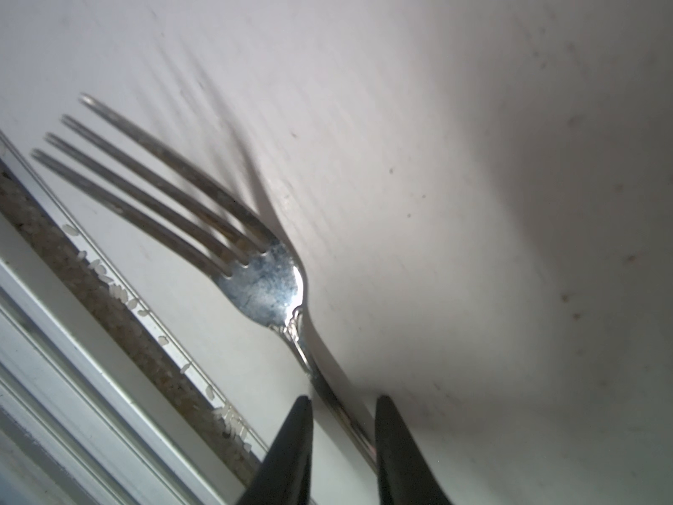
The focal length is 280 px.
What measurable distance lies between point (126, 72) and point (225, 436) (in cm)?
13.8

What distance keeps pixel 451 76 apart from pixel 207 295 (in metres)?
0.091

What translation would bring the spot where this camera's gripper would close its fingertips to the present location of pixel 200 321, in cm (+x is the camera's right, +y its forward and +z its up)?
(-4.8, 0.1, 2.8)

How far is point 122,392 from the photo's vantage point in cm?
11.5

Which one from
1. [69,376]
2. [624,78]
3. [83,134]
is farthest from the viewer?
[69,376]

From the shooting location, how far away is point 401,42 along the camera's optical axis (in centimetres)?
6.5

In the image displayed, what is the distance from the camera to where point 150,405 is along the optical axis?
0.120m

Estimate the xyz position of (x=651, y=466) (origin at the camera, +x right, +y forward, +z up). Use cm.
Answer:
(9.7, 8.6, -6.2)

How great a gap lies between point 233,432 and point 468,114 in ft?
0.493

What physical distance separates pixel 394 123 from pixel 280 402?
92 millimetres

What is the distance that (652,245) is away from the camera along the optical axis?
69 mm

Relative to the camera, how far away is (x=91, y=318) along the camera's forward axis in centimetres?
11.7

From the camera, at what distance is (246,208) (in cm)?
8.2

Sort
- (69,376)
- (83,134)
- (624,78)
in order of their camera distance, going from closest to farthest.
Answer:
(624,78), (83,134), (69,376)

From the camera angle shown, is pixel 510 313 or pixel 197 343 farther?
pixel 197 343

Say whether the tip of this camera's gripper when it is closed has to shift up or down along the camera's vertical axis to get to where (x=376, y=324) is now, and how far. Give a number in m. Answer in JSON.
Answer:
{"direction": "up", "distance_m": 0.029}

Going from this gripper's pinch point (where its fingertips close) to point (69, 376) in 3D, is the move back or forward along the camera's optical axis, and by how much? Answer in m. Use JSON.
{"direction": "forward", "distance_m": 0.021}

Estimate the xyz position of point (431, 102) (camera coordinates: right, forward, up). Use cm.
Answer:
(2.3, 6.8, 3.4)

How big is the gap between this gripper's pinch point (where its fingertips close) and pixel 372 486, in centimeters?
3.5

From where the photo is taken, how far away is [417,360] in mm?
88

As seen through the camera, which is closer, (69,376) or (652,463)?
(652,463)

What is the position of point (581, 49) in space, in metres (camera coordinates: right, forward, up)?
(0.054, 0.060, 0.041)

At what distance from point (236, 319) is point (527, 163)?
9.3 cm

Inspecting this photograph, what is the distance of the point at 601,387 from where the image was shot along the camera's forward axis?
82 millimetres

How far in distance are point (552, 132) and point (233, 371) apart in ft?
0.376

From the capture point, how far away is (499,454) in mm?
93

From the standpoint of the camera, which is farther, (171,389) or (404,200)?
(171,389)
